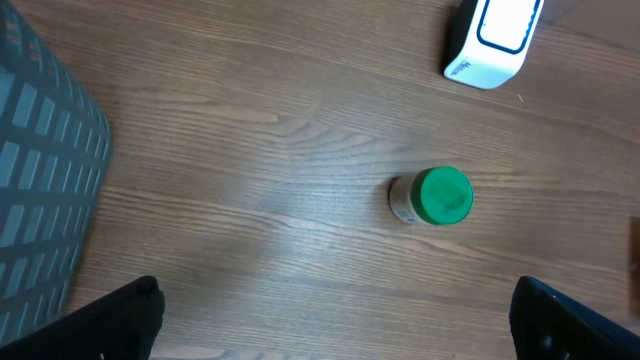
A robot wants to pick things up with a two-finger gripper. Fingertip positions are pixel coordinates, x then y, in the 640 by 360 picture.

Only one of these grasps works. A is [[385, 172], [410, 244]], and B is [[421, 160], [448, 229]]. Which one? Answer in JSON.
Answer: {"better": "B", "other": "slips"}

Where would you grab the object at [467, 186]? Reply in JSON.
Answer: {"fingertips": [[426, 161], [435, 233]]}

